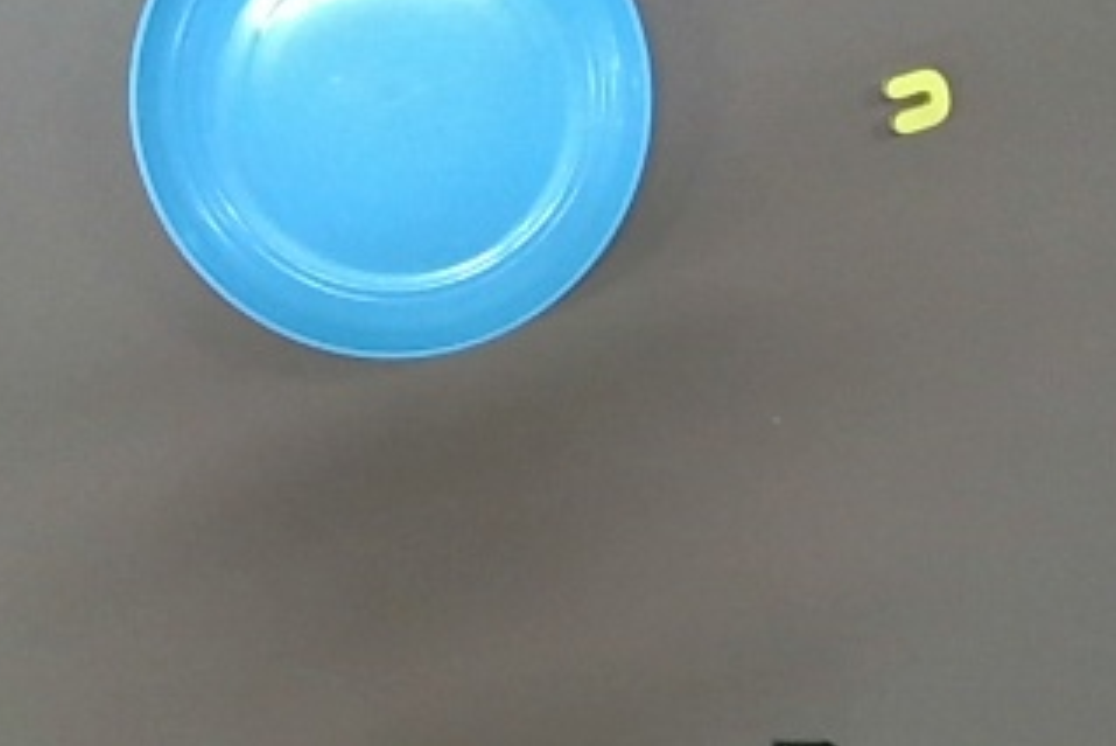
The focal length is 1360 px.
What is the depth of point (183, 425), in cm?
55.9
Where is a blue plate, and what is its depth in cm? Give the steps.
Pixel: (390, 71)
Opposite edges: (131, 98), (648, 98)
Span in pixels = 648 − 131 = 517 px
True span ≈ 19.6 cm
Depth = focal length × true span ÷ span in pixels = 1360 × 19.6 ÷ 517 = 51.6 cm
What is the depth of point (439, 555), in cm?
57.5
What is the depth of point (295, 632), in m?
0.579
